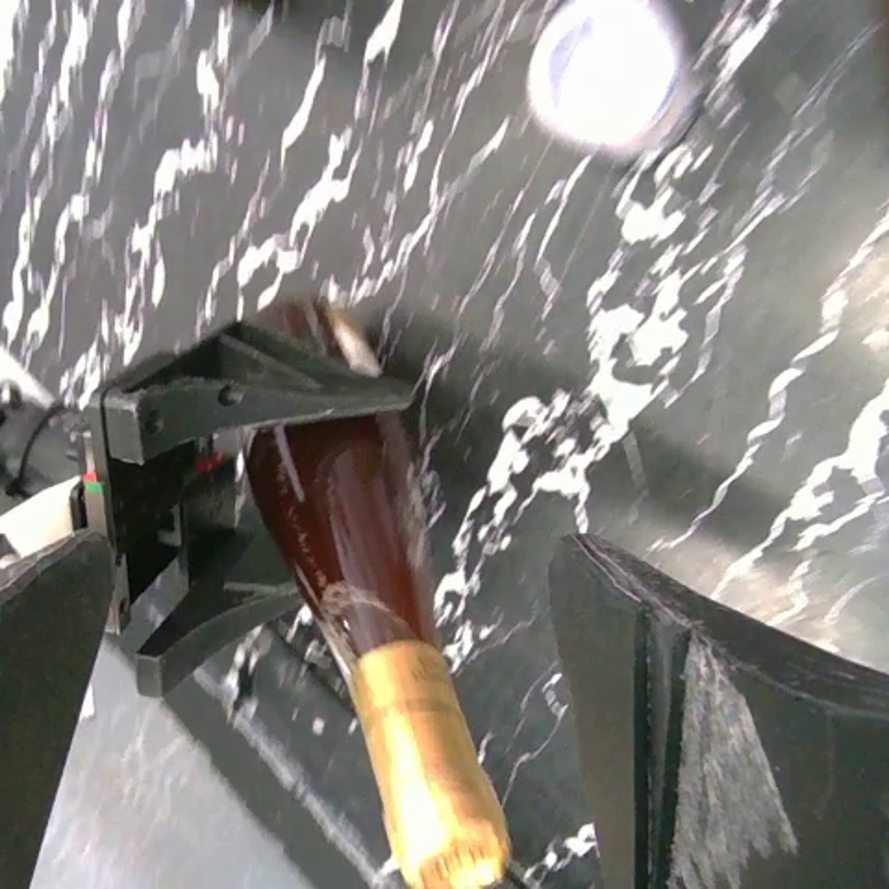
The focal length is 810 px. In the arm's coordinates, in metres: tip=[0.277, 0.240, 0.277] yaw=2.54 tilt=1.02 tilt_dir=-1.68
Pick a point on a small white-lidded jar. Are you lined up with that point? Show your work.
Small white-lidded jar: at (615, 91)
Going straight down, the gripper lands at: (707, 475)
Gap right in the image ≈ -0.023 m
Gap up in the image ≈ 0.160 m
Image right, in the arm's axes = (cos(yaw), sin(yaw)) = (cos(2.54), sin(2.54)) = (-0.824, 0.566)
Image up, in the arm's axes = (-sin(yaw), cos(yaw)) = (-0.566, -0.824)
Move = gap right * image right + gap up * image up = -0.023 * (-0.824, 0.566) + 0.160 * (-0.566, -0.824) = (-0.072, -0.145) m
Goal = tip + move = (0.277, 0.240) + (-0.072, -0.145) = (0.205, 0.095) m
Length of the move = sqrt((-0.072)^2 + (-0.145)^2) = 0.162 m
Lined up (within 0.02 m)? 0.162 >= 0.02, so no
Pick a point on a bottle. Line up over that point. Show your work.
Bottle: at (330, 471)
Going straight down, the gripper lands at: (707, 475)
Gap right in the image ≈ -0.096 m
Gap up in the image ≈ 0.007 m
Image right, in the arm's axes = (cos(yaw), sin(yaw)) = (cos(2.54), sin(2.54)) = (-0.824, 0.566)
Image up, in the arm's axes = (-sin(yaw), cos(yaw)) = (-0.566, -0.824)
Move = gap right * image right + gap up * image up = -0.096 * (-0.824, 0.566) + 0.007 * (-0.566, -0.824) = (0.075, -0.060) m
Goal = tip + move = (0.277, 0.240) + (0.075, -0.060) = (0.352, 0.180) m
Length of the move = sqrt(0.075^2 + (-0.060)^2) = 0.096 m
Already lined up (within 0.02 m)? 0.096 >= 0.02, so no
